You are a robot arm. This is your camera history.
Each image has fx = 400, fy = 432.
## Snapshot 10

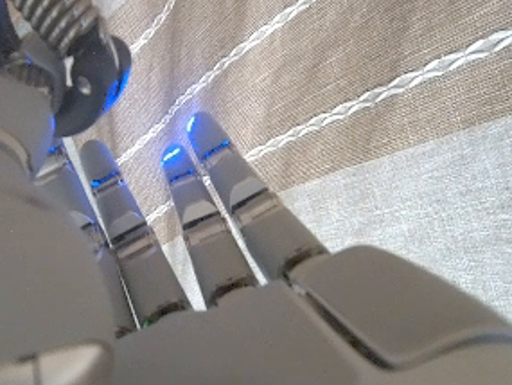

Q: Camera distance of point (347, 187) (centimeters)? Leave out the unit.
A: 45.7
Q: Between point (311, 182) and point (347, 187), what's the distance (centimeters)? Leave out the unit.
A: 4.0
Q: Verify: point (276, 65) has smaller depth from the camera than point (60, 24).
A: no
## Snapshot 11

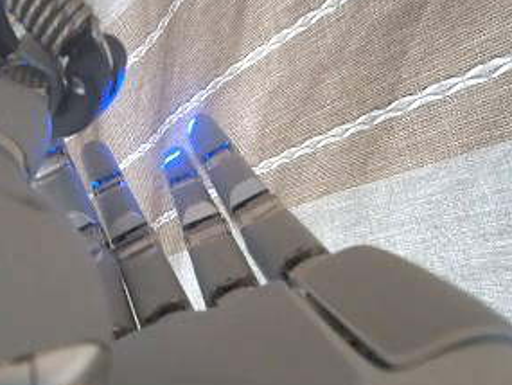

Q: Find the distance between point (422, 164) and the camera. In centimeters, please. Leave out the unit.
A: 39.9
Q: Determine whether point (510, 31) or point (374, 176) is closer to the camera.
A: point (510, 31)
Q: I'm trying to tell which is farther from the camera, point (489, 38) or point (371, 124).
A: point (371, 124)
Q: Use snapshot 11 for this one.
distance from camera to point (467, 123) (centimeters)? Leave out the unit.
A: 37.7
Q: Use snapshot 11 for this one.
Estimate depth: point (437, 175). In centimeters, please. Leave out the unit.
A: 39.6
